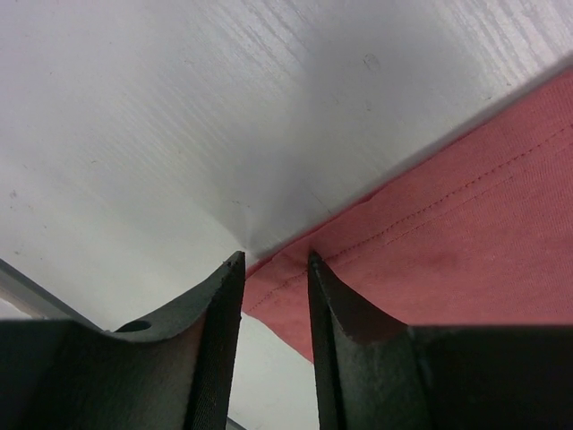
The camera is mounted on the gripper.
The spot at (1, 270) closer than the spot at (66, 165)?
A: No B: Yes
-> A: No
What's the distance from my viewpoint to the spot at (546, 321)?
A: 14.0 centimeters B: 21.0 centimeters C: 6.3 centimeters D: 9.4 centimeters
-> A: 14.0 centimeters
Compare the depth of the spot at (454, 34) and the spot at (508, 235). Which is farther?
A: the spot at (454, 34) B: the spot at (508, 235)
-> B: the spot at (508, 235)
Which has more distance from the camera: the spot at (5, 293) or the spot at (95, 131)?
A: the spot at (95, 131) B: the spot at (5, 293)
-> B: the spot at (5, 293)
Can you measure the spot at (508, 235) to the spot at (1, 270)?
A: 14.1 centimeters B: 27.1 centimeters
-> B: 27.1 centimeters
need distance the spot at (5, 293) to the spot at (66, 165)
A: 12.6 centimeters B: 18.5 centimeters
-> A: 12.6 centimeters
What's the as-the-crow-flies distance from the spot at (546, 321) to the spot at (454, 34)?
A: 55.2 centimeters B: 11.9 centimeters C: 25.6 centimeters D: 5.5 centimeters
-> B: 11.9 centimeters
